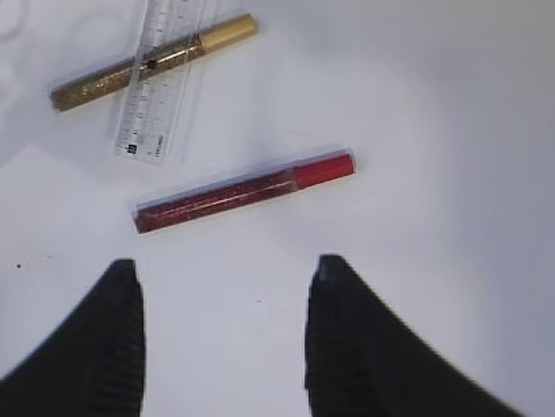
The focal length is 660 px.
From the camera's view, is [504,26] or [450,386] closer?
[450,386]

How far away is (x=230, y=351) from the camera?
1.298ft

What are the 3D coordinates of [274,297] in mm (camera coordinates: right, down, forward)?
(-2, 50, 391)

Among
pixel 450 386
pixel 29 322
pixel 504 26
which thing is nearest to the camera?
pixel 450 386

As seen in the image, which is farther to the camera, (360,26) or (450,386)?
(360,26)

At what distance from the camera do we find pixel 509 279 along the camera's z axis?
0.377 meters

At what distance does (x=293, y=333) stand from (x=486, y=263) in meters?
0.113

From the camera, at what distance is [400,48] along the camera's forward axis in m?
0.373

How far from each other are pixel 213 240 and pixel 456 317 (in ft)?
0.462

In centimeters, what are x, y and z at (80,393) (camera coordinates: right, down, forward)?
(-2.3, 2.1, 7.8)

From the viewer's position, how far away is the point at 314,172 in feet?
1.221

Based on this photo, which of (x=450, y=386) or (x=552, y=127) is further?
(x=552, y=127)

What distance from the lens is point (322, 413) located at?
111 mm

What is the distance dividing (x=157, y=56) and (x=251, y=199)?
9.9cm

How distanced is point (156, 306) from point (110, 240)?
0.048 metres

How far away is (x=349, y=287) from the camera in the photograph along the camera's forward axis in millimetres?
106

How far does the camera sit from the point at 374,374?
84mm

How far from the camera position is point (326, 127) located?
1.248 feet

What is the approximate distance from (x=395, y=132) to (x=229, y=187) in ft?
0.324

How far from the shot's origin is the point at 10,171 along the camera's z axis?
401mm

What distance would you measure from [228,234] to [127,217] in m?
0.062

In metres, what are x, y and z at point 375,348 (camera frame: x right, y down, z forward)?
(0.012, 0.018, 0.089)

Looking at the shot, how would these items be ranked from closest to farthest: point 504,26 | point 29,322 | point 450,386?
point 450,386, point 504,26, point 29,322
